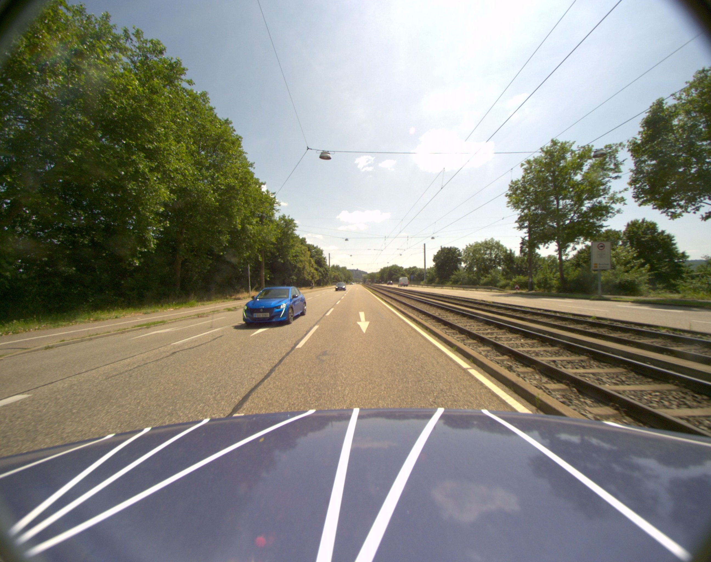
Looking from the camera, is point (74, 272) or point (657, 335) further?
point (74, 272)

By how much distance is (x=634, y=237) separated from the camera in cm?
3803

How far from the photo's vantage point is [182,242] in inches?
890

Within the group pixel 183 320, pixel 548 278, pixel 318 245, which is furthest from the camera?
pixel 318 245

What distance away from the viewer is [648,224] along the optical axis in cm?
3770

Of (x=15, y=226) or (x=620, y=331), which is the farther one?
(x=15, y=226)

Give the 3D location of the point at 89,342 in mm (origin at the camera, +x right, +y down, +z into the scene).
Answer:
(-8346, 1816, 7778)

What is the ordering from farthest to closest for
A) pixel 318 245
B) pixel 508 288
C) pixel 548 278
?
pixel 318 245 → pixel 508 288 → pixel 548 278

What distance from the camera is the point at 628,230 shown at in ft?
129

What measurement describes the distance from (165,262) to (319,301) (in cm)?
1245

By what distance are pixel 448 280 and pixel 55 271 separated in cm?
6043

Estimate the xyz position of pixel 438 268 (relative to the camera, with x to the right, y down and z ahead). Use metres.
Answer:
(21.02, -4.00, 64.67)

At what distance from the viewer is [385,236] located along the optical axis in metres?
33.3

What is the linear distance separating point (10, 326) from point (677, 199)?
40.0m

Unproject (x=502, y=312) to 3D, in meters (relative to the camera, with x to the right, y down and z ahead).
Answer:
(7.34, 1.43, 12.58)

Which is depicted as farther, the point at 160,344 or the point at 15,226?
the point at 15,226

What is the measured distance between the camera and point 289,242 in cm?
3450

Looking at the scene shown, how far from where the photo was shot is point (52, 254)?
47.5ft

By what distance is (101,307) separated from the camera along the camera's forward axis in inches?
593

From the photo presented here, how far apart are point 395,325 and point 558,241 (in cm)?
3118

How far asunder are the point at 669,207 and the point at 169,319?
33125 mm

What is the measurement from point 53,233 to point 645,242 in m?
69.6

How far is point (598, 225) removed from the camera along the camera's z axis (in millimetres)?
24776
